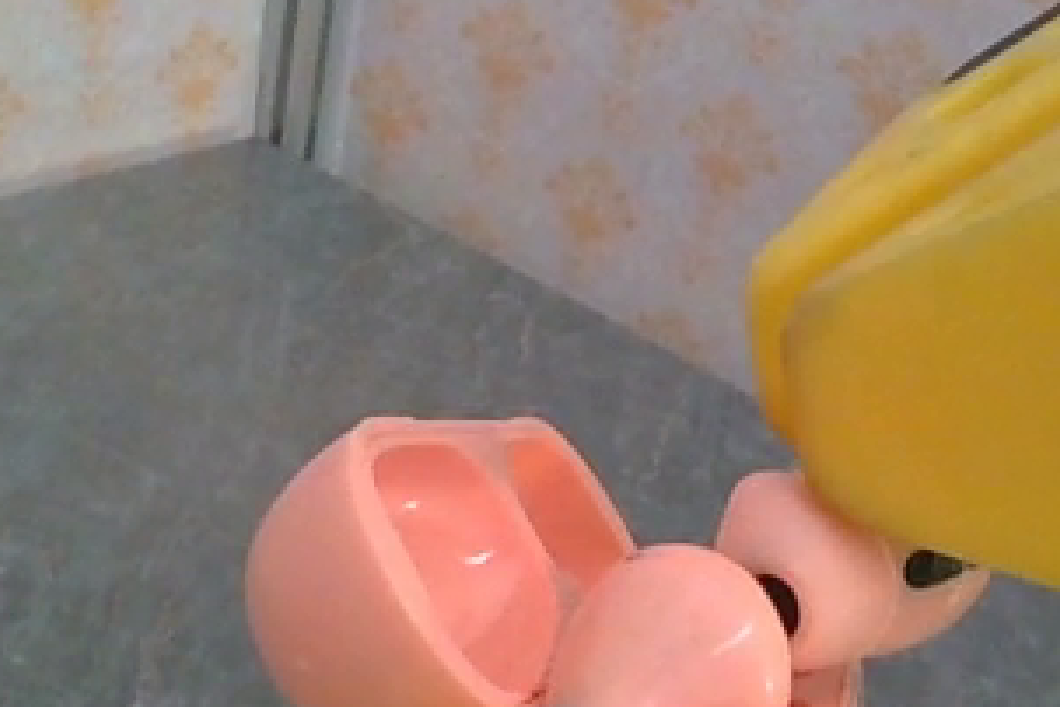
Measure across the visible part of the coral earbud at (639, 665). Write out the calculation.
Real span ≈ 1.4 cm
Opposite edges: (554, 665), (792, 665)
Span in the image = 792 − 554 = 238 px
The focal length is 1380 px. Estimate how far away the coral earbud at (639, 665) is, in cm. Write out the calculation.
Distance = focal length × real span ÷ span in the image = 1380 × 1.4 ÷ 238 = 8.1 cm
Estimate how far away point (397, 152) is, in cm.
81.3
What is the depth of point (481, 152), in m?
0.784
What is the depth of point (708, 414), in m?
0.669
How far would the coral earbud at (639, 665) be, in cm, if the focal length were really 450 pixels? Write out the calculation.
Distance = focal length × real span ÷ span in the image = 450 × 1.4 ÷ 238 = 2.6 cm
